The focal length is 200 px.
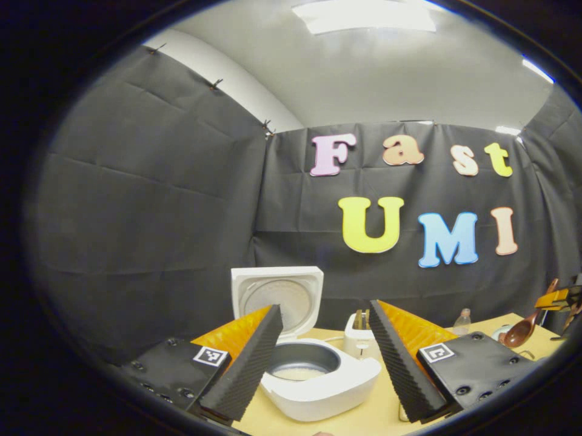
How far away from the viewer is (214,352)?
6.8cm

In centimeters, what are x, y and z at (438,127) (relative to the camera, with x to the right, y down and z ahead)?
(94.4, -70.8, 87.8)

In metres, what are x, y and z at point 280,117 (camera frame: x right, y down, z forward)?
(-0.237, -1.940, 2.917)

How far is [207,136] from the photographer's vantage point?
0.894 metres

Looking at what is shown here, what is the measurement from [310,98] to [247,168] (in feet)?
8.099

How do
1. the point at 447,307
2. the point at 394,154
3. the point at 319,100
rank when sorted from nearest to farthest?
the point at 447,307, the point at 394,154, the point at 319,100

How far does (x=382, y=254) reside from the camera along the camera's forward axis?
848mm

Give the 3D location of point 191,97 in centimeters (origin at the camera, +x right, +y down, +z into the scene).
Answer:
(-56.5, -71.2, 73.3)

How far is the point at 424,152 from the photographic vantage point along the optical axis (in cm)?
88.3

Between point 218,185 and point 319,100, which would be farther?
point 319,100

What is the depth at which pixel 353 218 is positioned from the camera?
0.944 meters

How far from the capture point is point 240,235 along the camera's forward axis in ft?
3.572

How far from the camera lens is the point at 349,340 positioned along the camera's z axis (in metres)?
0.480

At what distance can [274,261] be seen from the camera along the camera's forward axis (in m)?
1.067

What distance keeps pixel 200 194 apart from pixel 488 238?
1.494m

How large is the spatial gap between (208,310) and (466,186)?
155.6 centimetres

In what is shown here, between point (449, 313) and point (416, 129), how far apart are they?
1.256m

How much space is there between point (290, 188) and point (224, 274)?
681 millimetres

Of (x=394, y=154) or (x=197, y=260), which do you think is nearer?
(x=197, y=260)

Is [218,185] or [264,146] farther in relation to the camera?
[264,146]

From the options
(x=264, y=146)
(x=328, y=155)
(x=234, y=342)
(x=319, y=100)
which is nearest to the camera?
(x=234, y=342)

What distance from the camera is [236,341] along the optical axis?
0.296ft

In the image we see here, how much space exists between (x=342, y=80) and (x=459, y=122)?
1964 millimetres
